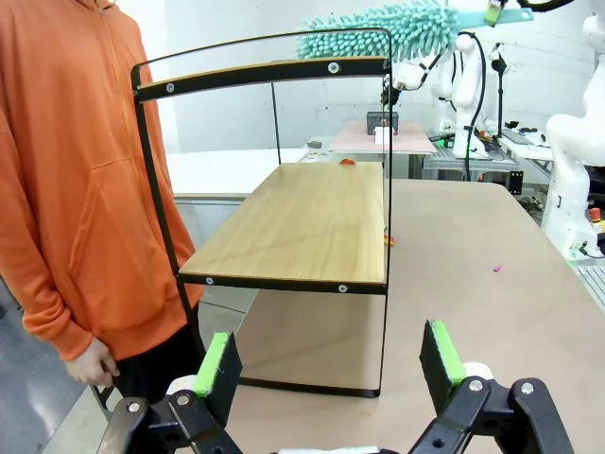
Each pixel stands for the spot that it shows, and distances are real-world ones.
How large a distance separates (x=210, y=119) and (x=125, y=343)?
2006mm

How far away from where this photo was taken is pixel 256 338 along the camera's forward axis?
0.462 meters

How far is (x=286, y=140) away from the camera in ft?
12.095

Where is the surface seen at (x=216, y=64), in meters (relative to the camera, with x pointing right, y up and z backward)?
(-0.625, 1.215, -2.224)

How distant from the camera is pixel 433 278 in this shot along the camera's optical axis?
55.5 centimetres

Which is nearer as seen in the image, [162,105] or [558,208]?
[558,208]

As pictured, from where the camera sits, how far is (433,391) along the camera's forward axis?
110mm

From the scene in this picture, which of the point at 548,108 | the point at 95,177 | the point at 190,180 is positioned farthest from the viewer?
the point at 548,108

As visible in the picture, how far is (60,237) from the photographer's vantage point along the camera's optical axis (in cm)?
41.1

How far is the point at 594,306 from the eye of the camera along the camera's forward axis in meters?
0.419

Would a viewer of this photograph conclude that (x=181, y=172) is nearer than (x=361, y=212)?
No

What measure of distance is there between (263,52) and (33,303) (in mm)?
3370

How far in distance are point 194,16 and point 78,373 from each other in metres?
2.190

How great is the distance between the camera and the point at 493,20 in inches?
16.24

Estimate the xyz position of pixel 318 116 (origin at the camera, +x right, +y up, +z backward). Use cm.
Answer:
(15.9, 123.9, -352.6)

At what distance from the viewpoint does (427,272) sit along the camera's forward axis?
0.570 meters

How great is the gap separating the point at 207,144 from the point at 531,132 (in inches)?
94.05

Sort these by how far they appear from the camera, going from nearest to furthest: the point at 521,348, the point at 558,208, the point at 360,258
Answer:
the point at 360,258, the point at 521,348, the point at 558,208

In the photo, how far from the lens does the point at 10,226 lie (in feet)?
1.098

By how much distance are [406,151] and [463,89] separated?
0.490 m

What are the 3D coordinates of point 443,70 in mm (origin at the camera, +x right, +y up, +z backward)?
(1085, 1250, -2284)

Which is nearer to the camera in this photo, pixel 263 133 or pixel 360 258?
pixel 360 258

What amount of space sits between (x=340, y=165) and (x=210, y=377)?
55.6cm
